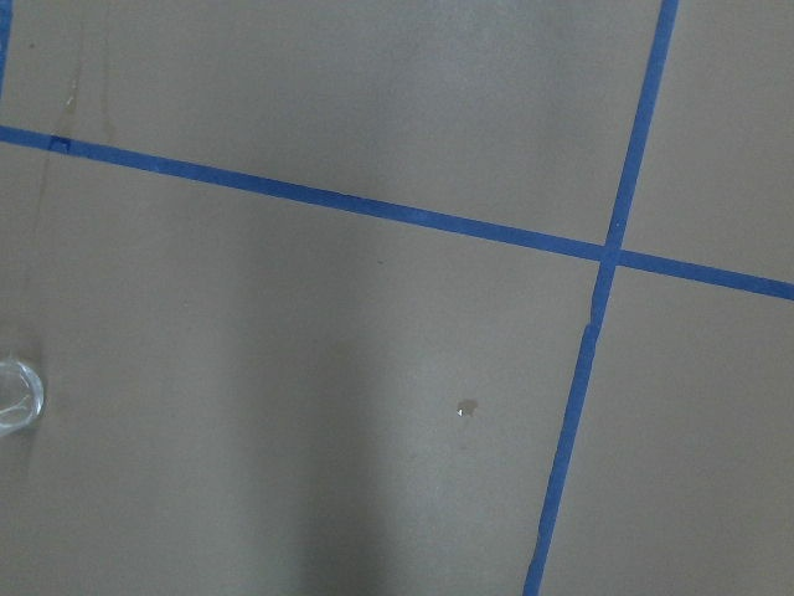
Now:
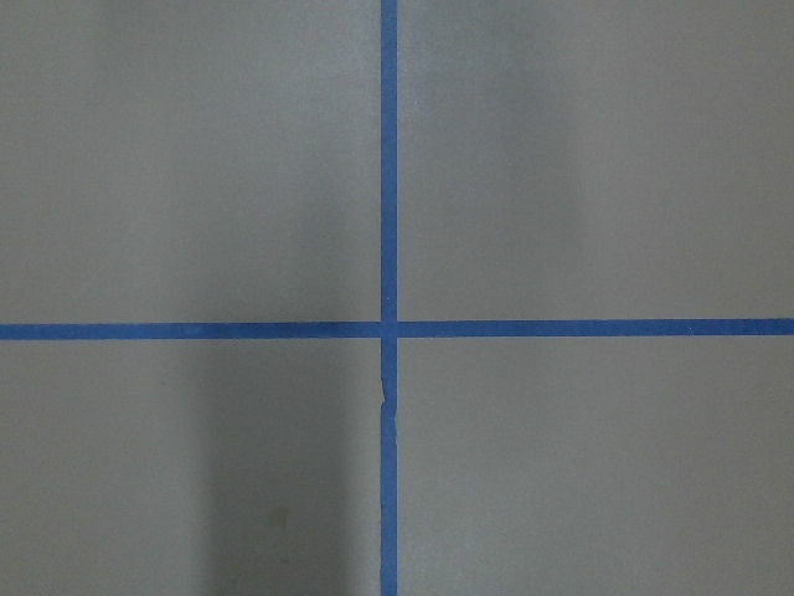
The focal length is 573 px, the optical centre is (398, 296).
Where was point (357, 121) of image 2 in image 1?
[628, 36]
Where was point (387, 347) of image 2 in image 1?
[605, 271]
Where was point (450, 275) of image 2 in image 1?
[684, 214]
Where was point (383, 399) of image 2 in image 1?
[590, 320]
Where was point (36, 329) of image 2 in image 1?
[264, 184]
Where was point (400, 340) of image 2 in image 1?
[618, 268]
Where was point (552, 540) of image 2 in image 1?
[714, 479]
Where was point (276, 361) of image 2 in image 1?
[493, 263]
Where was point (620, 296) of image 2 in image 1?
out of view
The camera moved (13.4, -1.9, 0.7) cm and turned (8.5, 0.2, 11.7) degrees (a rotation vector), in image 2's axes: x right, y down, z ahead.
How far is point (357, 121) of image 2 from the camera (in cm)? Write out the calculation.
Same point in image 1: (628, 36)
Lens distortion: small
With the camera's turn undone = (628, 36) rotated by (-8.5, -0.2, -11.7) degrees = (567, 95)
Parallax in x = 567 - 357 = 210 px
Pixels from centre = 567 - 398 = 169 px
Depth = (focal length · move right - pixels from centre · move ahead) / parallax = (573 · 13.4 - 169 · 0.7) / 210 = (7678.2 - 118.3) / 210 = 7559.9 / 210 = 36.0 cm
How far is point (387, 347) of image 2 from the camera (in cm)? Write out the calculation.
Same point in image 1: (605, 271)
Lens distortion: small
With the camera's turn undone = (605, 271) rotated by (-8.5, -0.2, -11.7) degrees = (602, 314)
Parallax in x = 602 - 387 = 215 px
Pixels from centre = 602 - 398 = 204 px
Depth = (focal length · move right - pixels from centre · move ahead) / parallax = (573 · 13.4 - 204 · 0.7) / 215 = (7678.2 - 142.8) / 215 = 7535.4 / 215 = 35.0 cm
